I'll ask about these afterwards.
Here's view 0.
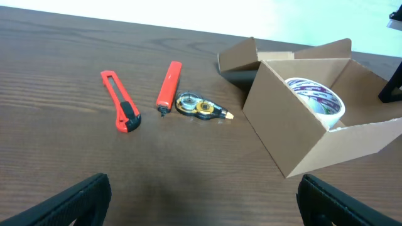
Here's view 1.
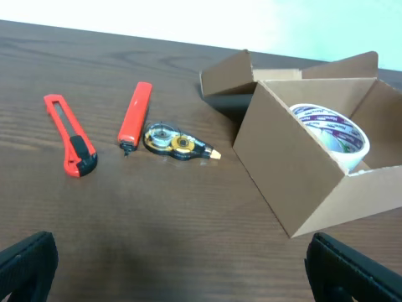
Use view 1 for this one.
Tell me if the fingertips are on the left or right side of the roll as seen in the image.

left

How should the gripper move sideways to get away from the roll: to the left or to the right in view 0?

left

